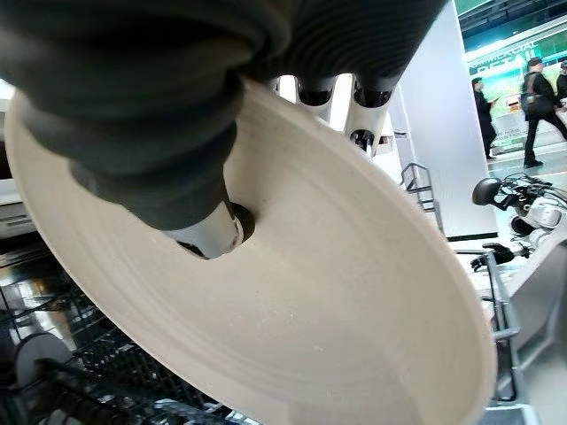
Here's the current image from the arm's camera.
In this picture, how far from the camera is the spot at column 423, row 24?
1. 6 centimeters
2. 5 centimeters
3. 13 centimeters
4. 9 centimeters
1.
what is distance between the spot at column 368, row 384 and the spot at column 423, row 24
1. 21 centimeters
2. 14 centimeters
2.
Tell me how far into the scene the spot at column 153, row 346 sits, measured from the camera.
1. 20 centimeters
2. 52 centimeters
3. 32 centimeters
1.
